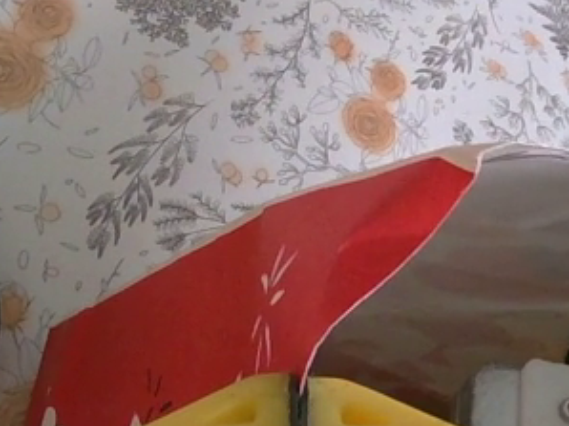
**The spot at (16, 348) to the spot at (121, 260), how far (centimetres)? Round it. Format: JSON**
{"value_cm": 6}

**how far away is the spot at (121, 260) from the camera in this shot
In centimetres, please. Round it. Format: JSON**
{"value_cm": 36}

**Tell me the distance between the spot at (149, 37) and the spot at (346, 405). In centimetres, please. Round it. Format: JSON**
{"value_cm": 36}

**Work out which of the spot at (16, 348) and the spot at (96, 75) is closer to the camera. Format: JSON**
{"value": "spot at (16, 348)"}

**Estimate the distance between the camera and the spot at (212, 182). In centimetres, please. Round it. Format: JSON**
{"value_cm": 40}

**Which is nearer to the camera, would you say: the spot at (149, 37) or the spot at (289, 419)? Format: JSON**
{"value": "spot at (289, 419)"}

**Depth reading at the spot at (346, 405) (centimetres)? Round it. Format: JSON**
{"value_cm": 8}

